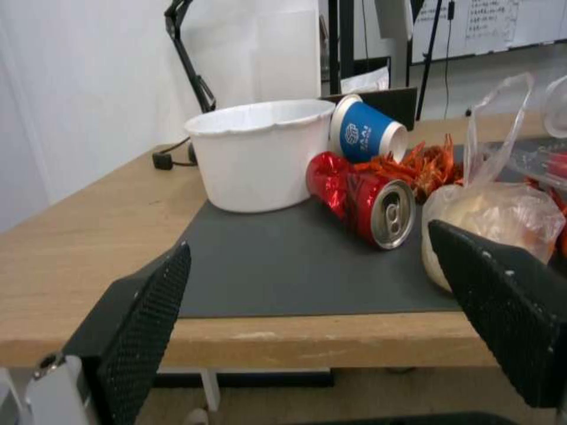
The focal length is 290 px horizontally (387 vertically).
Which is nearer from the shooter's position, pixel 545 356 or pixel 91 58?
pixel 545 356

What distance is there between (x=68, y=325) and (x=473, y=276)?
0.302 m

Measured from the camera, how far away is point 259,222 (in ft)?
1.196

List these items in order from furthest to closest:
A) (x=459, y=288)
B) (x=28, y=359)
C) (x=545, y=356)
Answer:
(x=28, y=359) → (x=459, y=288) → (x=545, y=356)

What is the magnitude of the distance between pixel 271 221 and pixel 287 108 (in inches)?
8.78

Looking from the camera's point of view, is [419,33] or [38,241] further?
[419,33]

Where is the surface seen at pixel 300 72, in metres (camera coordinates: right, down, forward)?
(0.046, -0.272, 0.734)

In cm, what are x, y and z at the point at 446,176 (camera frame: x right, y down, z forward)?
(21.3, -3.7, 37.1)

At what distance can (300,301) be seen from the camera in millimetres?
235

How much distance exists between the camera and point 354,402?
3.551 ft

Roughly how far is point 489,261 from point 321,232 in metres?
0.247

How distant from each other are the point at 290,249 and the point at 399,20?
4.031 ft

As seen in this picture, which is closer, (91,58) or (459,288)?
(459,288)

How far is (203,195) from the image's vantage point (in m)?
0.480

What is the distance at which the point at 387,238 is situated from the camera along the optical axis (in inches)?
10.98

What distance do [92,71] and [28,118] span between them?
264 millimetres

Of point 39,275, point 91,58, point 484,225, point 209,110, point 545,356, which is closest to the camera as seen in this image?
point 545,356

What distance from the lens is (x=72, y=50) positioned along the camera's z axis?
81.8 cm

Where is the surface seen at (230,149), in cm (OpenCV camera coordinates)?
(-6.4, -6.0, 35.0)

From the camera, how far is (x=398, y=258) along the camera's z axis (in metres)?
0.270

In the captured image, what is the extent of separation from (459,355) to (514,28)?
9.525ft

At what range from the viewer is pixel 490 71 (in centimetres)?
251.5

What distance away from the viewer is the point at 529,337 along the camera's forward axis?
0.070 metres
